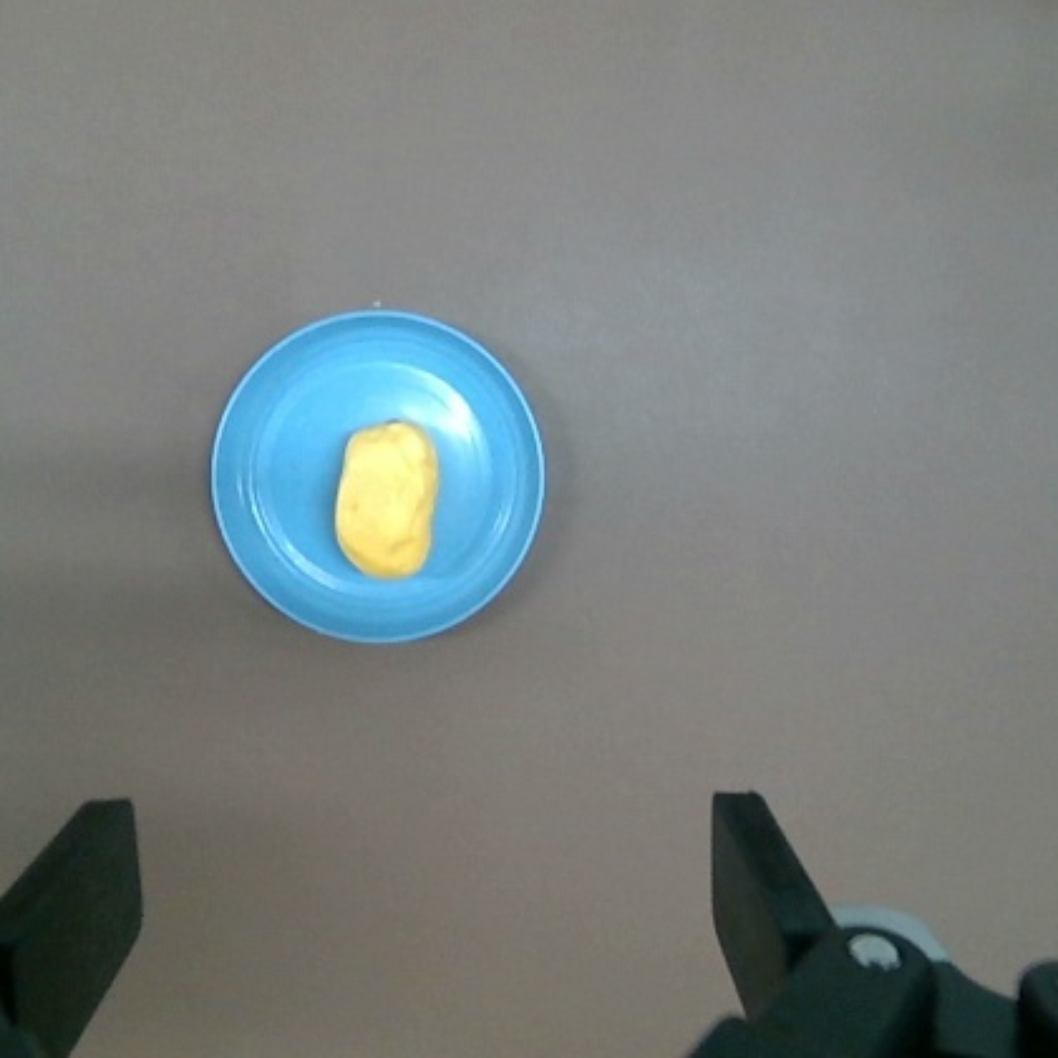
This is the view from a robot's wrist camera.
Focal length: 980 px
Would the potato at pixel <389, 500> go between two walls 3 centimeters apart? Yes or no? no
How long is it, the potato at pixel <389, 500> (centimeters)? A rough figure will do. 9 centimeters
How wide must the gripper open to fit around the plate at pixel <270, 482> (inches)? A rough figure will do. 8 inches
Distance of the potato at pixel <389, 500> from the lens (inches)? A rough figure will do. 21 inches
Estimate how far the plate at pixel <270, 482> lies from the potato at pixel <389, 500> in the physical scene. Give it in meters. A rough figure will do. 0.09 meters
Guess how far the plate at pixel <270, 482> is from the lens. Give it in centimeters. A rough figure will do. 59 centimeters
